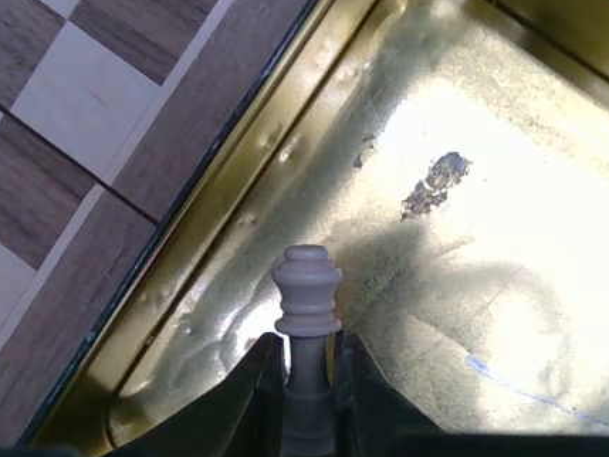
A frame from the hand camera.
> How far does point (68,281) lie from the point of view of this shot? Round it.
approximately 16 cm
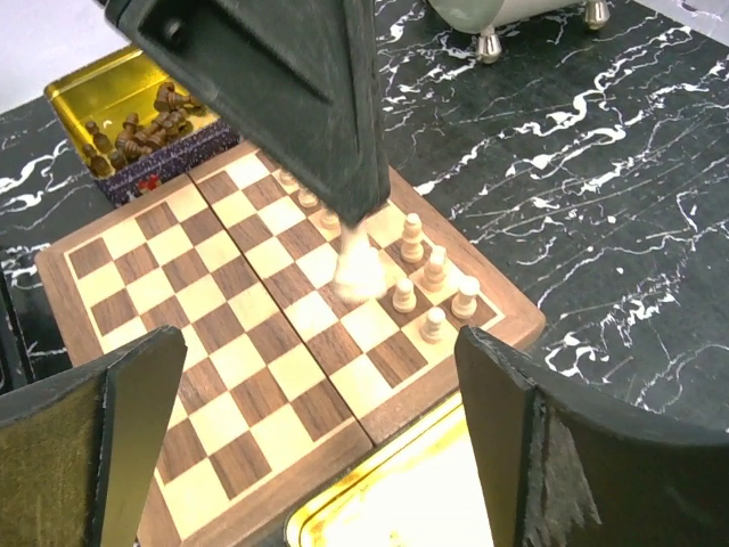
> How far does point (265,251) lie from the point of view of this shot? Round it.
approximately 38 cm
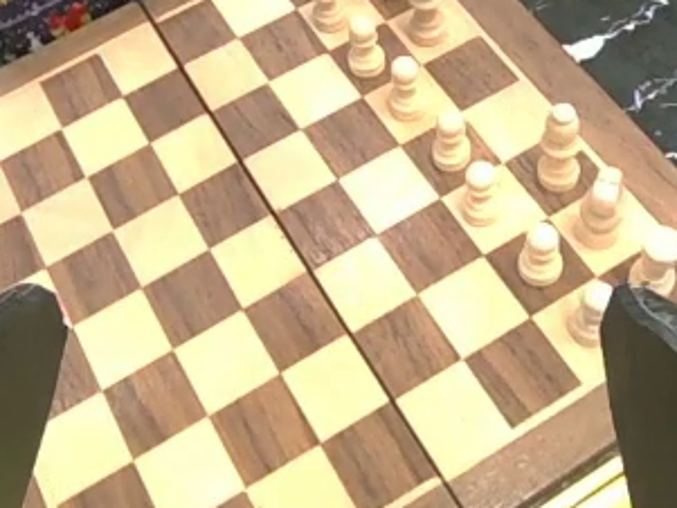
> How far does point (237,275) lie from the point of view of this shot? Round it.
approximately 38 cm
